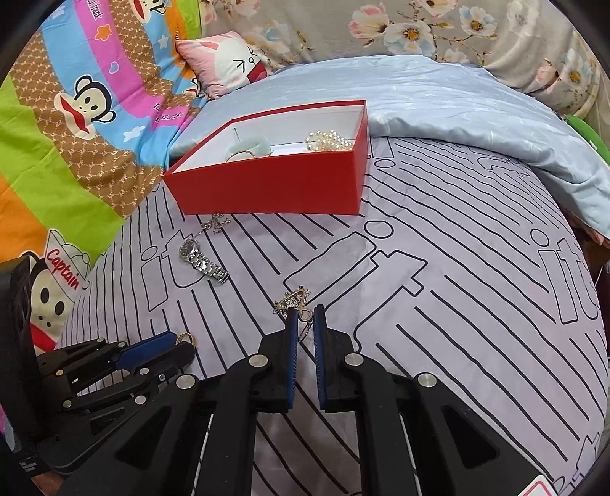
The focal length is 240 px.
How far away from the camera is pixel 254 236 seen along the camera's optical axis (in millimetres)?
226

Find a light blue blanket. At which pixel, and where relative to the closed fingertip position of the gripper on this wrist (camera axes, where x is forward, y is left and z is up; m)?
(477, 111), offset (0.165, -0.322, 0.312)

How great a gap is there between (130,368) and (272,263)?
14.8cm

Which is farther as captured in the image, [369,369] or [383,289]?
[383,289]

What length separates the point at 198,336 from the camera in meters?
0.169

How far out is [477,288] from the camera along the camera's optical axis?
0.465ft

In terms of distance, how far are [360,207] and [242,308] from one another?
142 millimetres

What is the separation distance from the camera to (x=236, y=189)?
227 mm

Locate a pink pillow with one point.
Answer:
(225,63)

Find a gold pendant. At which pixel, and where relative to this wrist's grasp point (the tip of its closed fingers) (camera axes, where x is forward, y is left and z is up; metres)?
[292,300], offset (0.045, 0.011, 0.004)

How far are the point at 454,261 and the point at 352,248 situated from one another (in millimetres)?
86

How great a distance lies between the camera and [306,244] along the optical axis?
0.670ft

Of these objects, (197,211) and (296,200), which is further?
(197,211)

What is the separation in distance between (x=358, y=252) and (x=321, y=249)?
31 millimetres

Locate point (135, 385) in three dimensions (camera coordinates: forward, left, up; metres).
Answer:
(0.093, 0.097, -0.073)

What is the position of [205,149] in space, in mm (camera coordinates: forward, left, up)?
(303, 150, 159)

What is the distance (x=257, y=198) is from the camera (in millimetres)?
231

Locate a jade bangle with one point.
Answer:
[250,148]

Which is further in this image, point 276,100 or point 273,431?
point 276,100

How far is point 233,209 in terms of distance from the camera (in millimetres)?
253

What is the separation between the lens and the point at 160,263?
23.4 centimetres

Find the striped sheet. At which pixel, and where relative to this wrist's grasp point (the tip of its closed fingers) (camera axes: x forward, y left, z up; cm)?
[458,305], offset (1.0, -10.6, 0.2)

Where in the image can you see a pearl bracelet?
(329,141)
